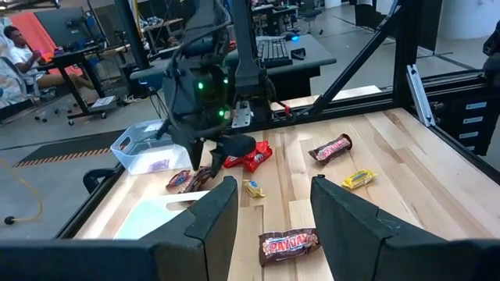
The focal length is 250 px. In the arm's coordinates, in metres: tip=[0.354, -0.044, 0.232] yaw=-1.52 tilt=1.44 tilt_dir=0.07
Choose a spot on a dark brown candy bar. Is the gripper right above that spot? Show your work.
Dark brown candy bar: at (289, 244)
Spot straight below the gripper: below the image
Error right in the image ≈ 0.002 m
Error up in the image ≈ 0.145 m
Image right, in the arm's axes = (cos(yaw), sin(yaw)) = (cos(-1.52), sin(-1.52)) = (0.051, -0.999)
Image up, in the arm's axes = (-sin(yaw), cos(yaw)) = (0.999, 0.051)
Move = error right × image right + error up × image up = 0.002 × (0.051, -0.999) + 0.145 × (0.999, 0.051) = (0.145, 0.005) m
Goal = tip + move = (0.354, -0.044) + (0.145, 0.005) = (0.499, -0.039) m
Length of the move = √(0.145² + 0.005²) = 0.145 m
Lined up (within 0.02 m)? 0.145 ≥ 0.02, so no
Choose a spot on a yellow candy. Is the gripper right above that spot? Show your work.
Yellow candy: at (254, 191)
Spot straight below the gripper: below the image
Error right in the image ≈ -0.047 m
Error up in the image ≈ 0.282 m
Image right, in the arm's axes = (cos(yaw), sin(yaw)) = (cos(-1.52), sin(-1.52)) = (0.051, -0.999)
Image up, in the arm's axes = (-sin(yaw), cos(yaw)) = (0.999, 0.051)
Move = error right × image right + error up × image up = -0.047 × (0.051, -0.999) + 0.282 × (0.999, 0.051) = (0.279, 0.061) m
Goal = tip + move = (0.354, -0.044) + (0.279, 0.061) = (0.633, 0.017) m
Length of the move = √(0.279² + 0.061²) = 0.286 m
Lined up (within 0.02 m)? 0.286 ≥ 0.02, so no
